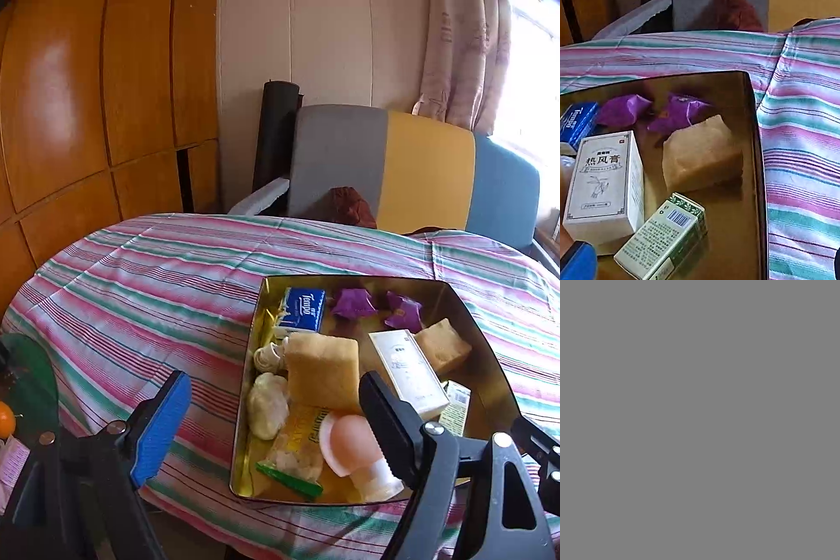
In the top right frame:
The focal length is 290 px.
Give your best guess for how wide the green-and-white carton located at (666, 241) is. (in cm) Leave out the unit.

4.0

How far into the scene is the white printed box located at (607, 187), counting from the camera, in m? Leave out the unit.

0.204

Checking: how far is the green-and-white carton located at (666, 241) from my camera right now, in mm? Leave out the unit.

192

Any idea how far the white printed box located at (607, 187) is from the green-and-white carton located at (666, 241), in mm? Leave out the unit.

60

